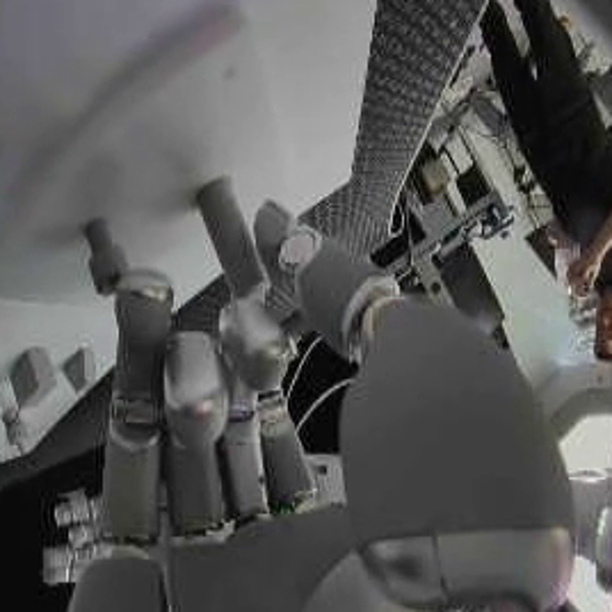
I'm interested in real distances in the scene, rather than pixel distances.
point-to-point distance the point at (x=270, y=78)–the point at (x=277, y=26) ... 0.7in
the point at (x=530, y=325) or the point at (x=345, y=90) farther away ... The point at (x=530, y=325)
the point at (x=270, y=78) z distance from camera ... 3.9in
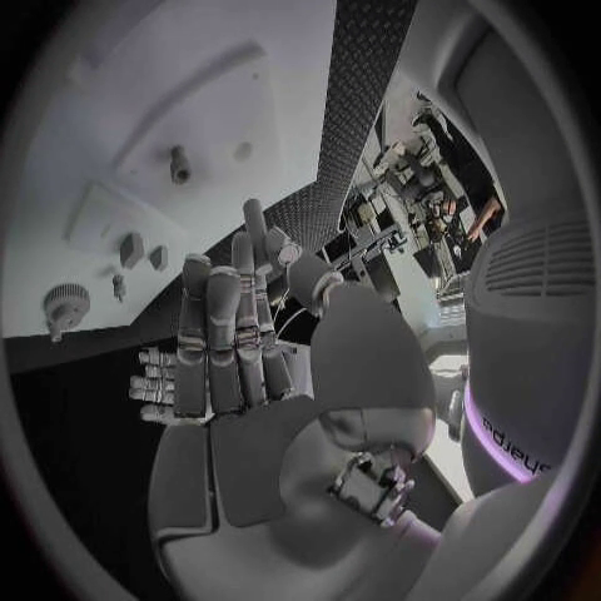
point-to-point distance the point at (x=437, y=324)–the short peg near (x=180, y=164) ... 179.7in
the short peg near (x=180, y=164) or the point at (x=432, y=331) farther away ... The point at (x=432, y=331)
the point at (x=437, y=324) z distance from camera ... 121.0in
